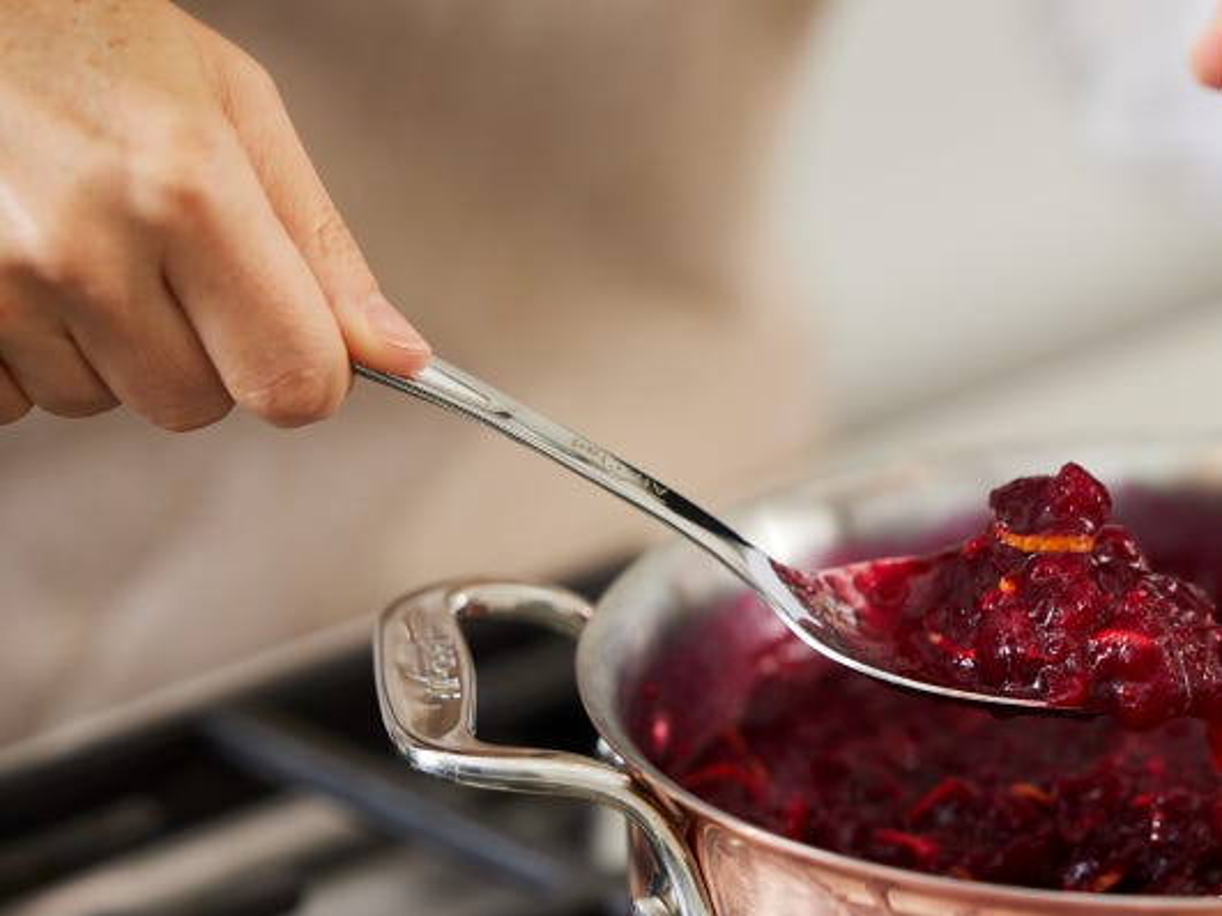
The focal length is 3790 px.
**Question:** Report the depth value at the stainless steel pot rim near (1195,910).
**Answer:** 58.8 centimetres

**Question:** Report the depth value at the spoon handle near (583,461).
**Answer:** 67.1 centimetres

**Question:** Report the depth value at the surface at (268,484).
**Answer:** 96.0 centimetres

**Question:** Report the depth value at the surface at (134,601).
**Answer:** 95.4 centimetres

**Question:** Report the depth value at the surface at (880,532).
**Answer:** 76.7 centimetres

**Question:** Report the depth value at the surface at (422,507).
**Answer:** 99.6 centimetres

